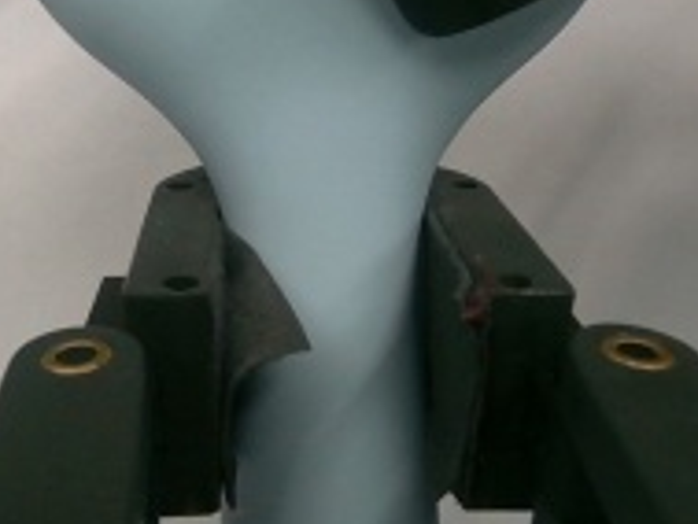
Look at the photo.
How far from the camera would you say the point at (46,38) is? Report lengths in millimeters. Digits only. Answer: 237
how far is it the point at (548,230) to the point at (46,38)
Report lengths in millimeters. Digits only. Answer: 157
what is distance of the point at (83,190) to the camera
Report lengths in millimeters. Digits only. Answer: 205
Camera distance of the point at (566,138)? Report lengths in millimeters. Digits only. Answer: 221
What is the true 3D distance from the point at (651,145) to the point at (83,190)? Report lengths in millimeters. Digits only. Answer: 150
